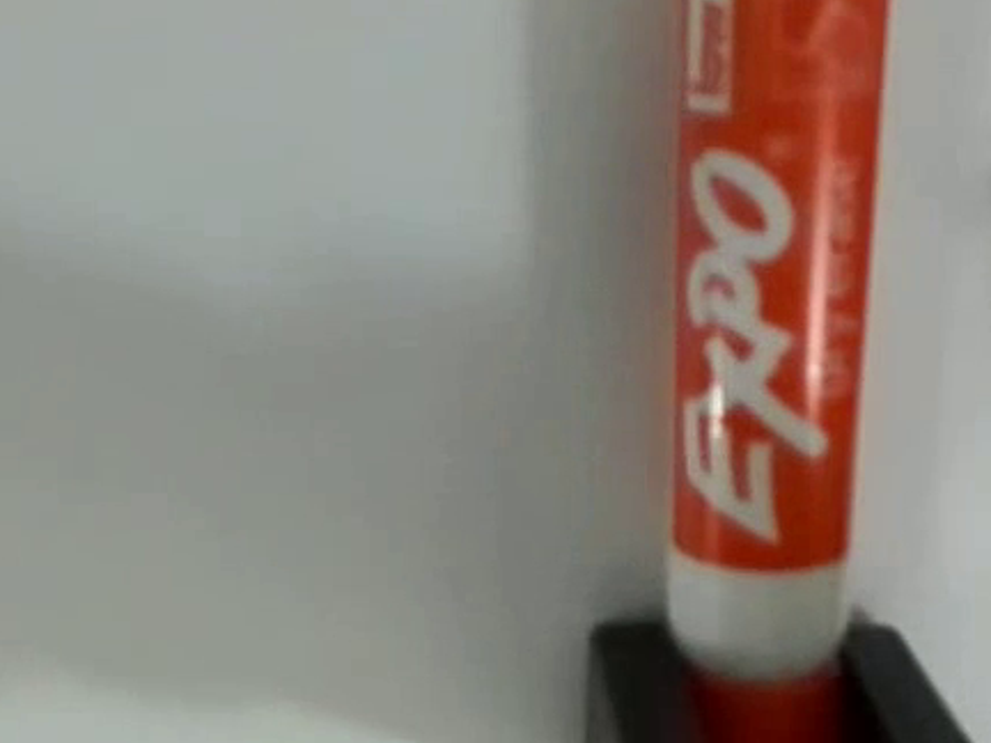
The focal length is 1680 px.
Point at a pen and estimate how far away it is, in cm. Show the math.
Pixel: (781, 184)
Endpoints: (675, 308), (867, 319)
Span in the image = sqrt((867 - 675)**2 + (319 - 308)**2) = 192 px
Physical span ~ 1.6 cm
Depth = focal length * physical span / span in the image = 1680 * 1.6 / 192 = 14.0 cm
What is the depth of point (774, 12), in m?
0.132
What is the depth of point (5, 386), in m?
0.162
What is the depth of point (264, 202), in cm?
15.5
